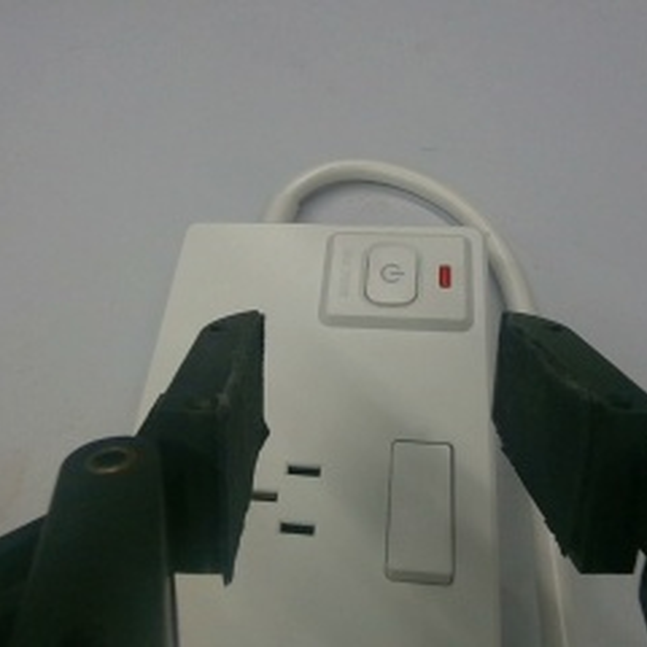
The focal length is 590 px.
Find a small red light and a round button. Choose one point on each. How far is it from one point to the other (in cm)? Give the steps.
Small red light: pixel (448, 279), depth ≈ 15.1 cm
Round button: pixel (386, 279), depth ≈ 15.3 cm
Difference across the image ≈ 1.6 cm
Depth difference = 15.3 - 15.1 = 0.2 cm
Distance = sqrt(difference across the image^2 + depth difference^2) = sqrt(1.6^2 + 0.2^2) = 1.6 cm
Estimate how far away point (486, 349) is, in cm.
14.3
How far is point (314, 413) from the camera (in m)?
0.14
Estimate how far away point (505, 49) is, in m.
0.23
